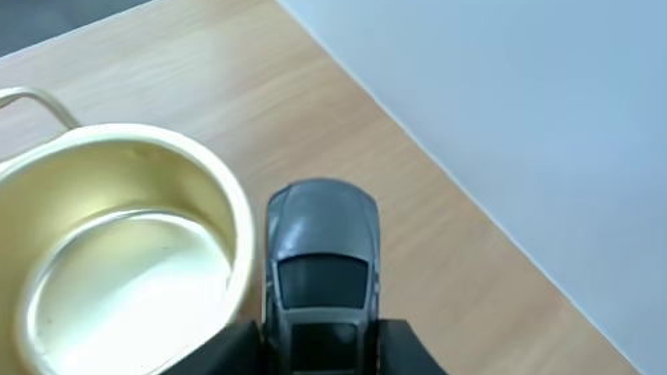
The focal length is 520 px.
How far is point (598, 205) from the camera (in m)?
0.273
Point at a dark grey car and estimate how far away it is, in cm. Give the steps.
Position in the image: (323, 317)
Endpoints: (264, 327), (376, 330)
Size in pixels = √((376 - 264)² + (330 - 327)²) = 112 px
True size ≈ 2.4 cm
Distance from the camera = focal length · true size / size in pixels = 520 · 2.4 / 112 = 11.1 cm
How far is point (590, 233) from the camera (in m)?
0.291
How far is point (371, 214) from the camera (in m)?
0.123
